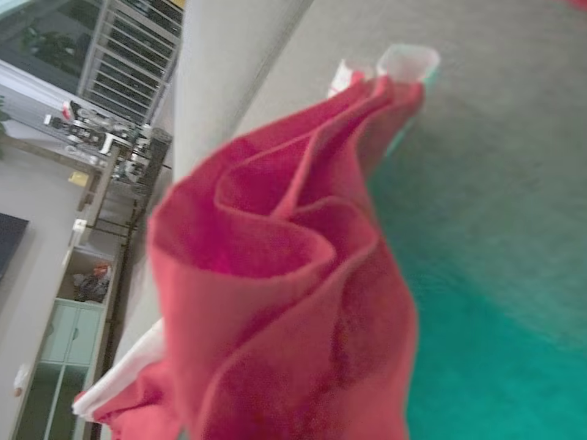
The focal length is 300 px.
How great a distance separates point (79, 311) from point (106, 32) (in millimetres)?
3038

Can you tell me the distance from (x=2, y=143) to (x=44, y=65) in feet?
3.855

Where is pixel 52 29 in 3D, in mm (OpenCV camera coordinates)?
(-2632, -2103, 3159)

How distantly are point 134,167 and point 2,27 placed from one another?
2.210 meters

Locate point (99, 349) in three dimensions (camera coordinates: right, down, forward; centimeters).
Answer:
(-133.1, 89.2, 190.0)

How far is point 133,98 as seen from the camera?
3.746 metres

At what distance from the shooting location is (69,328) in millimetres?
1850

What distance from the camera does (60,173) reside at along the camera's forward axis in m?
3.072

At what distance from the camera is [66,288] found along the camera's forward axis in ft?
7.226

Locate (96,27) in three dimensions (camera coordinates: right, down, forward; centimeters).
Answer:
(-212.3, -209.5, 319.5)

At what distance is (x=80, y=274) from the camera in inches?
93.06

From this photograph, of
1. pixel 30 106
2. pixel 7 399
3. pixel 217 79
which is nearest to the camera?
pixel 217 79

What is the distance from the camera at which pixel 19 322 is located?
195.0 centimetres

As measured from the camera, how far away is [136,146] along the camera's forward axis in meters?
2.818

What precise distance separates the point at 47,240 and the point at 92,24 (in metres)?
2.437

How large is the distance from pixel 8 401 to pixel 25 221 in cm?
151.1

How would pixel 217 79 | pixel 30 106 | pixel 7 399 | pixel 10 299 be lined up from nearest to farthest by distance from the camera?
pixel 217 79 → pixel 7 399 → pixel 10 299 → pixel 30 106

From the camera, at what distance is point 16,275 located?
84.19 inches

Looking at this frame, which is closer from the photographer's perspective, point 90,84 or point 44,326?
point 44,326

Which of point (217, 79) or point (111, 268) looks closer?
point (217, 79)

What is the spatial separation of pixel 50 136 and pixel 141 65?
132.1 centimetres

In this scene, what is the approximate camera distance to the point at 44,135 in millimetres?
3094

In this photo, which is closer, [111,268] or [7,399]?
[7,399]
